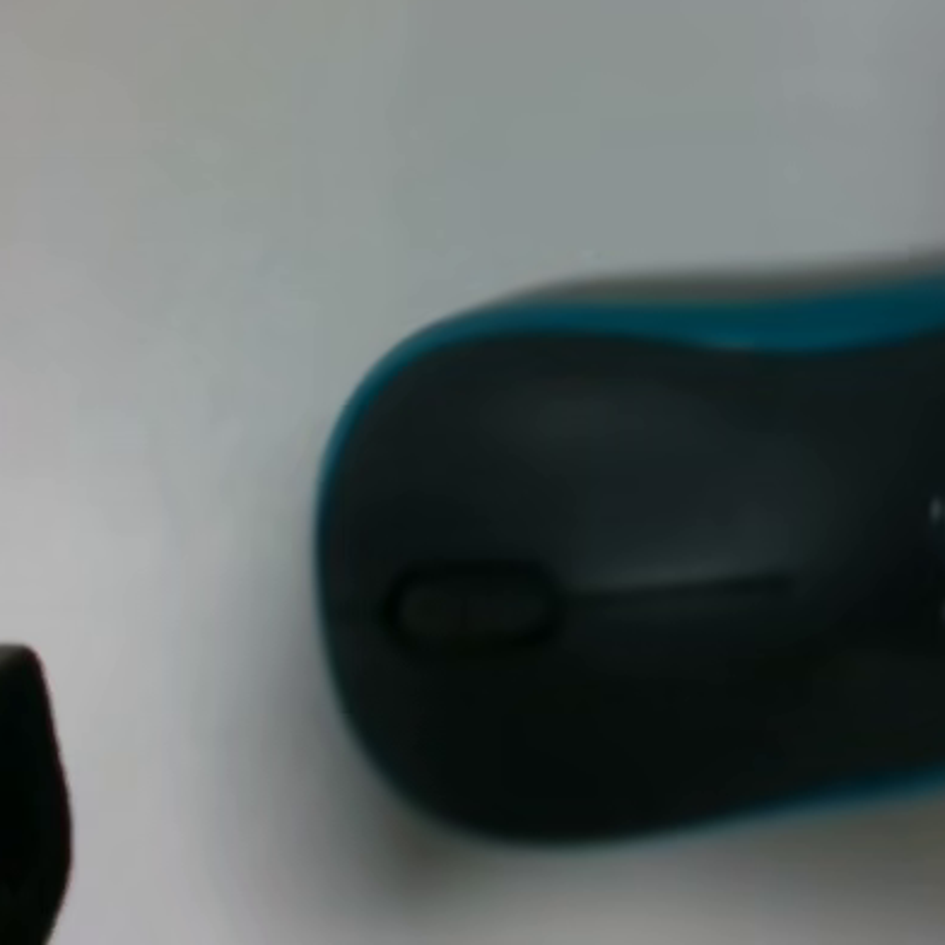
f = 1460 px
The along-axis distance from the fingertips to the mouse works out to 5.0 centimetres.
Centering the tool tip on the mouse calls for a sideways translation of 0.6 centimetres right.
